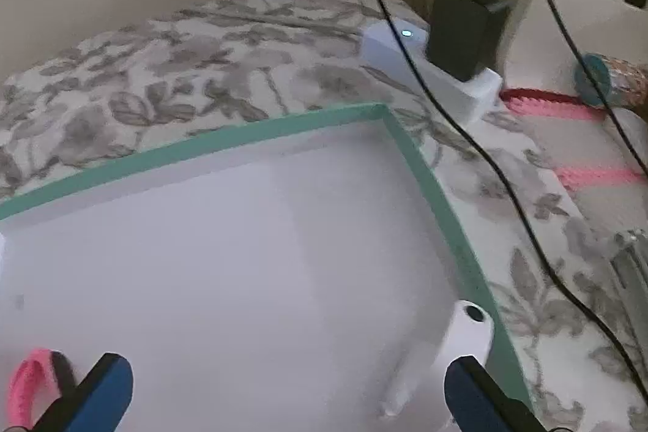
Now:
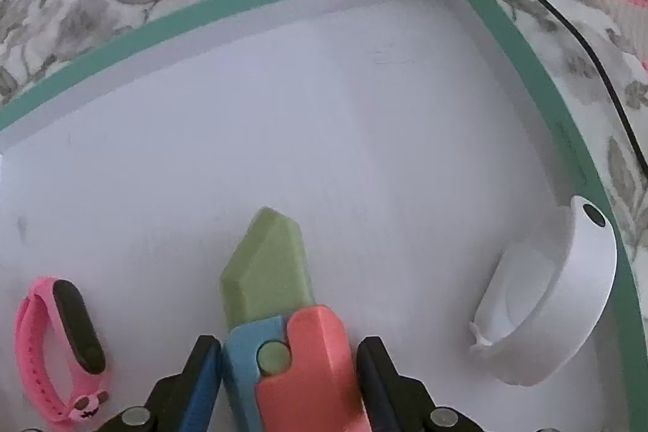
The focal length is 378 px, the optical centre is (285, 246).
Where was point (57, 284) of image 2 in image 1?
[53, 354]
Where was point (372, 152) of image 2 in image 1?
[308, 273]
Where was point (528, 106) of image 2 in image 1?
[437, 232]
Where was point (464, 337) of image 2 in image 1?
[375, 413]
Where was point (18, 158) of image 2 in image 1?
[20, 243]
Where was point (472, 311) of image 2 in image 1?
[382, 393]
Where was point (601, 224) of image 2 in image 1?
[480, 319]
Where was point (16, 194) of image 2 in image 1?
[16, 274]
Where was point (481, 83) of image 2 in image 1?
[401, 215]
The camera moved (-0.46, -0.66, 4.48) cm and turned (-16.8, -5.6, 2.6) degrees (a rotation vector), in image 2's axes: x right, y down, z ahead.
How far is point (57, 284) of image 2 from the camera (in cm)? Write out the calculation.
In image 1: (53, 354)
Lens distortion: too large to triangulate
Depth by eye: about 14.0 cm
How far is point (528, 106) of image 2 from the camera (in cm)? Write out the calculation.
In image 1: (437, 232)
Lens distortion: too large to triangulate
Depth by eye: about 12.6 cm
